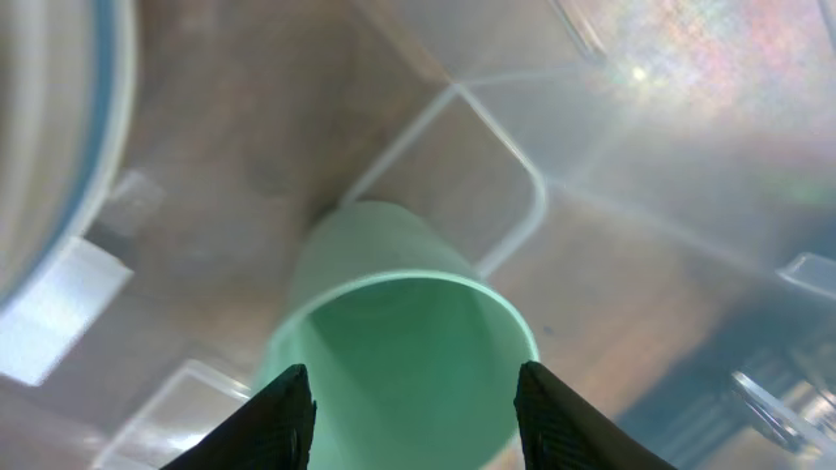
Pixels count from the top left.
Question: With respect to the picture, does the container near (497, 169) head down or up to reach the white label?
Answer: Down.

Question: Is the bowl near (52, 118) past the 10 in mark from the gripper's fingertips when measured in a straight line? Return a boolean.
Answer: False

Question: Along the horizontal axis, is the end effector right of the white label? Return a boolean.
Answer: True

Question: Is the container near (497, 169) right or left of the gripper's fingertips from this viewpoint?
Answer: Right.

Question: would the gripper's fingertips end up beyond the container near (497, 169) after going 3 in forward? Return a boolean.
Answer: False

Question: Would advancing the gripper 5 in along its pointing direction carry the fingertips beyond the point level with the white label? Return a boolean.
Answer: True

